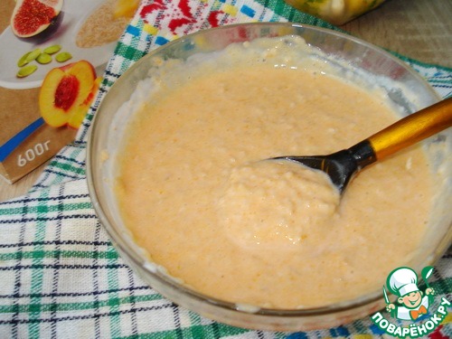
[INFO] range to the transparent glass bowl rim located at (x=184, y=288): 498 millimeters.
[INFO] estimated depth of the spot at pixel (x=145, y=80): 670 millimeters.
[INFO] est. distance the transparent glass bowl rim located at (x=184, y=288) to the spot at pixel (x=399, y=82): 276 millimeters.
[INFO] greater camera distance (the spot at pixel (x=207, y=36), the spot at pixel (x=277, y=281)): The spot at pixel (x=207, y=36).
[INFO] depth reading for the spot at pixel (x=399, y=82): 670 millimeters.
